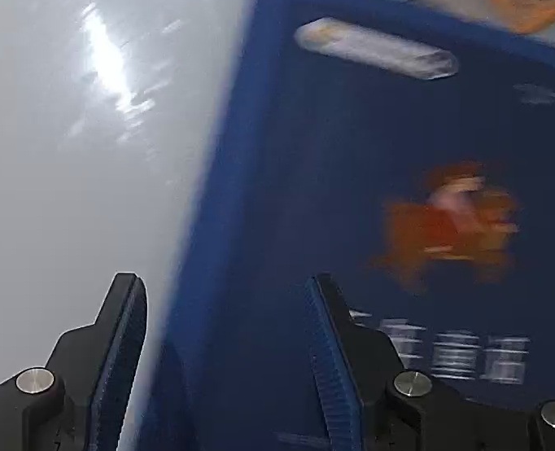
Who's closer to the camera, the surface at column 472, row 439 or the surface at column 276, row 242? The surface at column 472, row 439 is closer to the camera.
quick q: the surface at column 370, row 24 under 3.6 inches from the cam? No
Pick the farther one: the surface at column 115, row 102 or the surface at column 343, row 343. The surface at column 115, row 102 is further.
In this picture, how far from the camera is the surface at column 528, row 157? It's roughly 6.8 inches from the lens.
Please give distance of the surface at column 472, row 439 from the surface at column 528, row 157. Straight line: 5.3 inches.
